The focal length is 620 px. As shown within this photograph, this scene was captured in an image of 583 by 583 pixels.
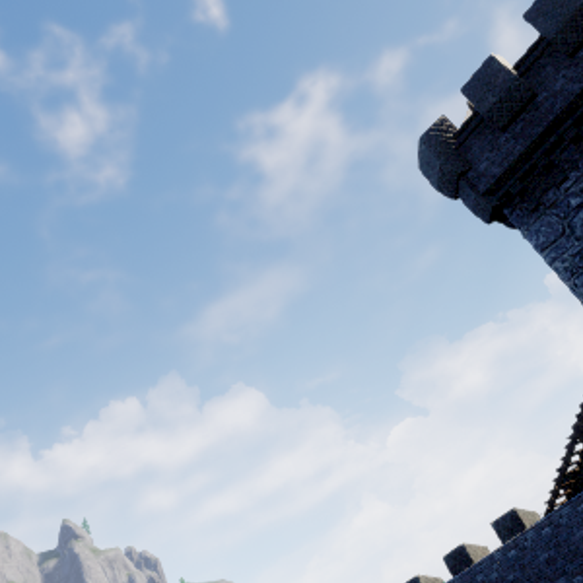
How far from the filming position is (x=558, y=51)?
629 inches

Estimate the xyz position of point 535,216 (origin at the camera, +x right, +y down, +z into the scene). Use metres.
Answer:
(6.80, -2.18, 16.88)

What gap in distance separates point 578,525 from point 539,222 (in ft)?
30.7

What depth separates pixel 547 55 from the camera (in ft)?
53.2

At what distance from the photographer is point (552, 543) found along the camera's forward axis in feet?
63.9

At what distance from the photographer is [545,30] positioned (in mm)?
15735

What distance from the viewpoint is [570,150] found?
16.2 meters

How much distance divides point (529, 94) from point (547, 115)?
29.7 inches

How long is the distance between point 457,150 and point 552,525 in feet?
39.2

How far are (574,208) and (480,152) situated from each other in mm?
3140

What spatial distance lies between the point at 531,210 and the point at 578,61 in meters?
4.11

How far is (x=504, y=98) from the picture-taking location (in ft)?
54.5

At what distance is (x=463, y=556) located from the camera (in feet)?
86.9

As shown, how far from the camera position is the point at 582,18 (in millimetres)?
15124

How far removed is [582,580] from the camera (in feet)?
61.7

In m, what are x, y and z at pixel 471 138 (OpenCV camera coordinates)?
(5.32, -4.62, 17.87)

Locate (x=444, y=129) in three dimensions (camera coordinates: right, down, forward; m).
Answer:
(4.70, -5.11, 18.62)
